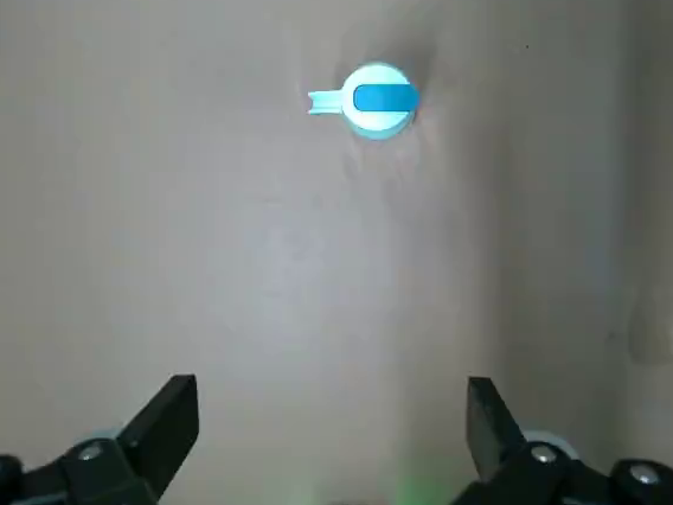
Relative to my gripper, is the light blue cap on the left or the right?
Right.

Is the light blue cap still farther away than 0.5 m along the line the tool tip is pointing? (Y/N)
N.

